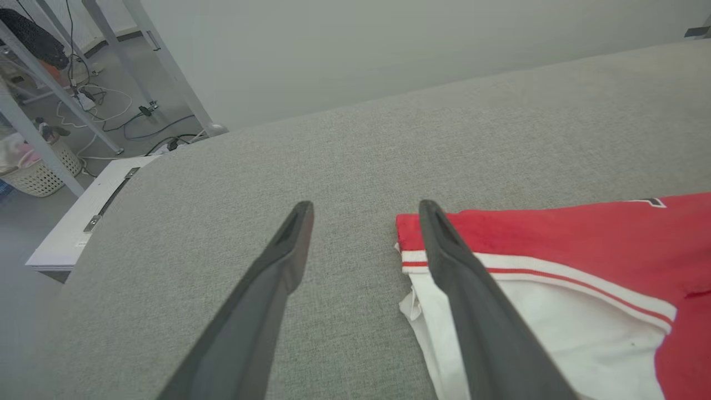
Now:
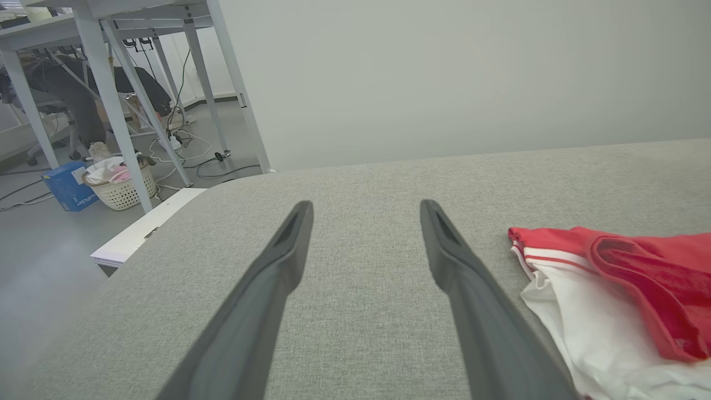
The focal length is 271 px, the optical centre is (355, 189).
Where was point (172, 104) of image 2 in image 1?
[67, 52]
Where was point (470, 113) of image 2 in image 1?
[441, 28]
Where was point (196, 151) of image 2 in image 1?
[115, 108]
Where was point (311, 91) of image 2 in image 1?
[243, 17]
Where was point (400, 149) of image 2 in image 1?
[364, 81]
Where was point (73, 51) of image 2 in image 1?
out of view
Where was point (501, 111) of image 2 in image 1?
[475, 24]
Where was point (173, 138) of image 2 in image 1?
[82, 95]
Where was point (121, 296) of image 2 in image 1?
[70, 345]
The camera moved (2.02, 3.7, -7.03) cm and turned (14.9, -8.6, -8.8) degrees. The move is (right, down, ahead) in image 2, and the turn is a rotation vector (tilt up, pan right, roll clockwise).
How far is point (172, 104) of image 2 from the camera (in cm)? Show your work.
Same point in image 1: (67, 52)
Lens distortion: too large to triangulate
Depth ≈ 258.9 cm
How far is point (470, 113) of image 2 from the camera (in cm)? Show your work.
Same point in image 1: (441, 28)
Lens distortion: small
With the camera's turn undone = (441, 28) rotated by (-14.9, 8.6, 8.8) degrees = (494, 122)
Shift in x = 494 - 470 = 24 px
Pixels from centre = 494 - 355 = 139 px
Depth = (focal length · move right - pixels from centre · move ahead) / shift = (271 · 2.02 - 139 · (-7.03)) / 24 = (547.42 - (-977.17)) / 24 = 1524.59 / 24 = 63.5 cm
